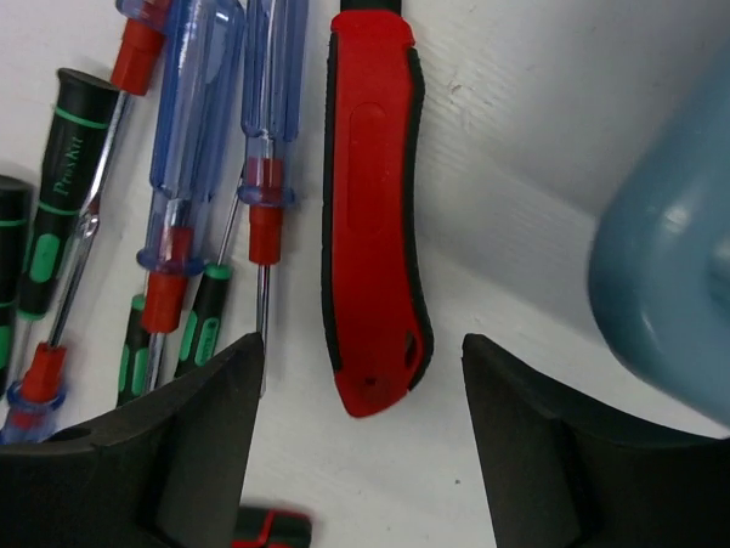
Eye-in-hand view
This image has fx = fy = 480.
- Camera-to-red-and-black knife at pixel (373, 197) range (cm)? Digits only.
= 15.9
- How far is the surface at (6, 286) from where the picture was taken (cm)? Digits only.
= 18.1
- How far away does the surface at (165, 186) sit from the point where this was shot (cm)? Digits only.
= 16.4
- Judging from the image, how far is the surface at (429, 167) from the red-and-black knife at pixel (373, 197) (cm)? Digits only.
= 2.8
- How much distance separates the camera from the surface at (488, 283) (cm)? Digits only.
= 18.4
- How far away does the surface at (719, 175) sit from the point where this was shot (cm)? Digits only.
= 8.2
